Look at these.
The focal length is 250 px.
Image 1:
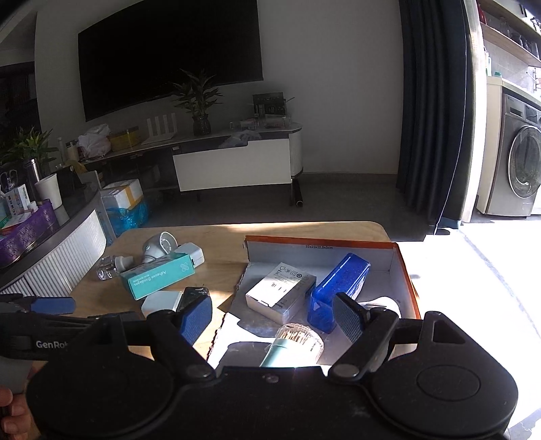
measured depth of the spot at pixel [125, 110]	136.2 centimeters
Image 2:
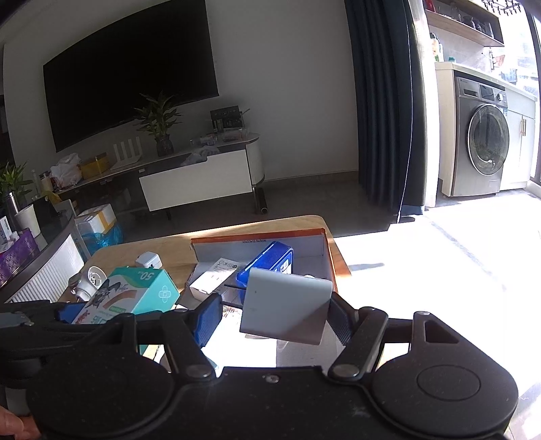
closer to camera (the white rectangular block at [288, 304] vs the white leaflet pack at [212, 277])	the white rectangular block
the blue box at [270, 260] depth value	30.9 centimeters
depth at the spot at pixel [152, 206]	125.3 centimeters
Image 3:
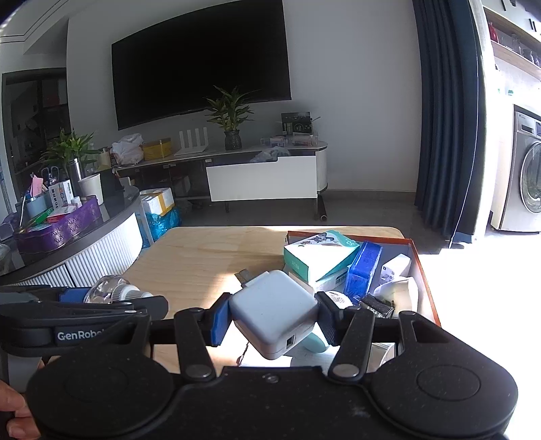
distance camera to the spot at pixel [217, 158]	135.1 centimeters
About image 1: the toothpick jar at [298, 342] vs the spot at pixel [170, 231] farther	the spot at pixel [170, 231]
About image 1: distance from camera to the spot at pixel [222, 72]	121.6 centimeters
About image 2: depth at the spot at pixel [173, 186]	121.6 centimeters
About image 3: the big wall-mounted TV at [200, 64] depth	130.8 centimeters
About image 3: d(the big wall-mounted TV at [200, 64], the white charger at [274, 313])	172.9 centimeters
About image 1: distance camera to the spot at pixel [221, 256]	40.8 centimeters
